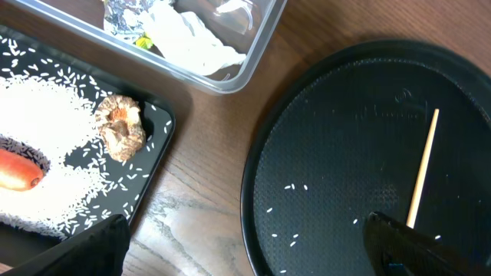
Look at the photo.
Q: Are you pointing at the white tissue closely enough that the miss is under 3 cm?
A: No
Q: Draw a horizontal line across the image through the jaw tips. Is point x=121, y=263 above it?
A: No
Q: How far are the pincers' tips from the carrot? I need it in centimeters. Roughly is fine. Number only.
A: 25
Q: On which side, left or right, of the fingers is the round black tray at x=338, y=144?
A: right
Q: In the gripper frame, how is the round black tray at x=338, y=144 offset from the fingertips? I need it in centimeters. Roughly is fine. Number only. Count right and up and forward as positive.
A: 10, -6, 18
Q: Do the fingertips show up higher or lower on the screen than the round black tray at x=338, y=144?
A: Lower
